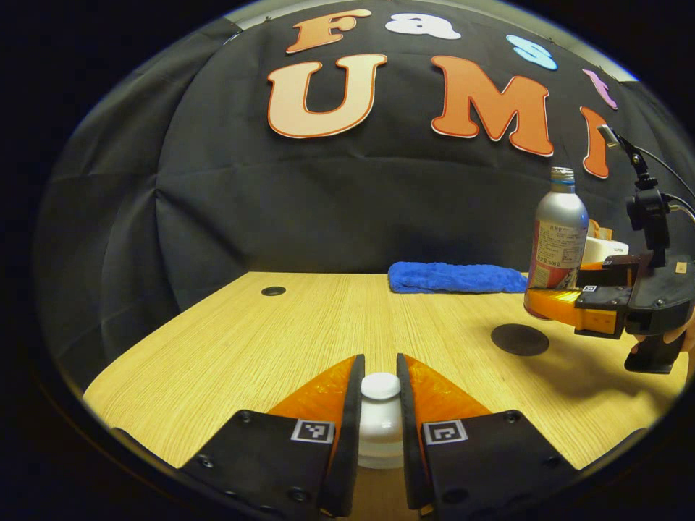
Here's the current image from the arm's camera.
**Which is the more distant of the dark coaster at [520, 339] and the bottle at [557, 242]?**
dark coaster

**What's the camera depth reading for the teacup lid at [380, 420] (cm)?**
7.6

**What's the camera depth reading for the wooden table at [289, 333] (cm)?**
31.9

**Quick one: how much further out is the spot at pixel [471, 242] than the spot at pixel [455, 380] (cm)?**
30.5

